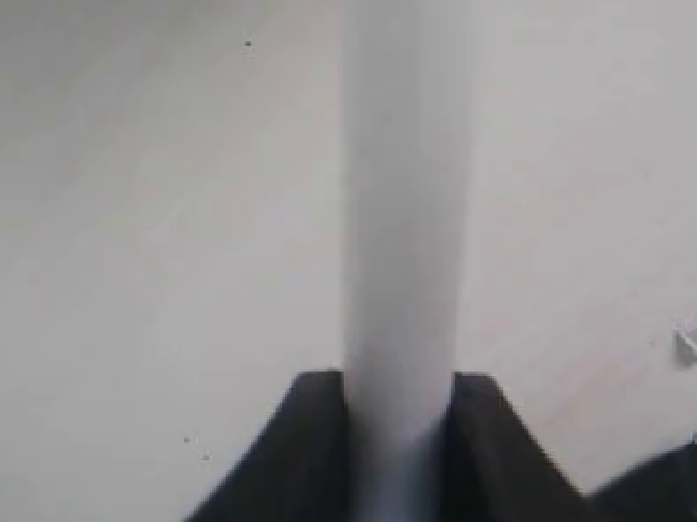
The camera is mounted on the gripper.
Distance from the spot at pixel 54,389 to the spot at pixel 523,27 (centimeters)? around 16.8 centimetres
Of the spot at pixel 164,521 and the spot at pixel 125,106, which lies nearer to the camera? the spot at pixel 125,106
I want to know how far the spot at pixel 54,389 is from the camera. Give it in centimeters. around 26.3 centimetres
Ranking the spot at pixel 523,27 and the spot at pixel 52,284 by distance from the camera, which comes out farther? the spot at pixel 52,284
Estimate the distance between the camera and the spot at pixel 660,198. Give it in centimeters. around 21.6 centimetres
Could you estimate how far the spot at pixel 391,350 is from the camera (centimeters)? around 9.9 centimetres
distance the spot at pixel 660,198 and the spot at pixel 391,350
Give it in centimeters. around 14.1 centimetres
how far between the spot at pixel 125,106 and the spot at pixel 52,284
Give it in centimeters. around 5.9 centimetres
